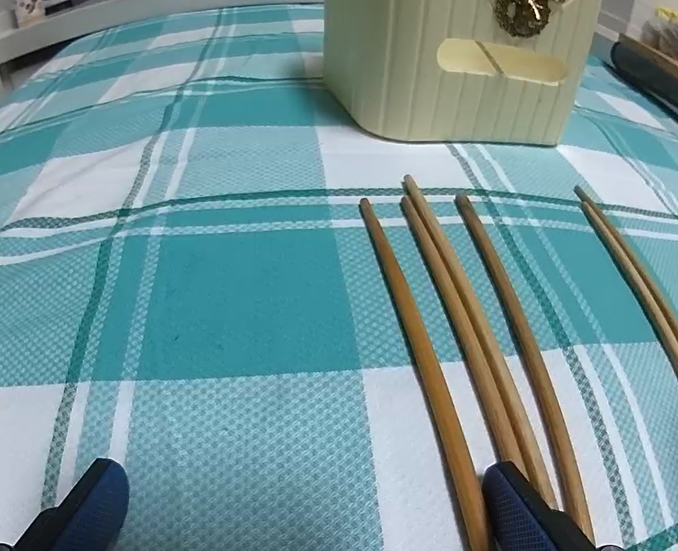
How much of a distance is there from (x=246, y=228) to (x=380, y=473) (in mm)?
114

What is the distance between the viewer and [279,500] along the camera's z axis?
10.0cm

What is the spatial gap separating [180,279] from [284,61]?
0.912 feet

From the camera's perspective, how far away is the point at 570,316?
0.154 m

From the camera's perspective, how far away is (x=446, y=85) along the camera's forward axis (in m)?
0.220

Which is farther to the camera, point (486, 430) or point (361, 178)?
point (361, 178)

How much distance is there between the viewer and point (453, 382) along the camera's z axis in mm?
130

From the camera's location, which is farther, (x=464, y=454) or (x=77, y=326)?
(x=77, y=326)

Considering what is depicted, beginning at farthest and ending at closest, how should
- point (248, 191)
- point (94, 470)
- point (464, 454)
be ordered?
point (248, 191) > point (464, 454) > point (94, 470)

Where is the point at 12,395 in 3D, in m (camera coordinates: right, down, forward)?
(-0.114, 0.038, 0.112)

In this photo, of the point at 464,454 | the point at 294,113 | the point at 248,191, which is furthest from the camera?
the point at 294,113

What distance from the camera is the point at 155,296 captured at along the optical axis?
0.484ft

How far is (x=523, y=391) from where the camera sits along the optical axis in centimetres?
12.8

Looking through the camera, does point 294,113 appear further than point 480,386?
Yes

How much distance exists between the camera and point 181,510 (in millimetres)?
95

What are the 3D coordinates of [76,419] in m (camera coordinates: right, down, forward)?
(-0.083, 0.043, 0.109)

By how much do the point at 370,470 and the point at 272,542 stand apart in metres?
0.034

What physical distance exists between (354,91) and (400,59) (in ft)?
0.150

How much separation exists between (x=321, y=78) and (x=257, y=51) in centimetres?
11.0

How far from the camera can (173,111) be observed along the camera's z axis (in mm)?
265

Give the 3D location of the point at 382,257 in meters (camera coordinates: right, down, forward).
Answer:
(0.017, -0.007, 0.167)

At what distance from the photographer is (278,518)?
3.78 inches

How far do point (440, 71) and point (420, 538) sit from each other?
22.0cm
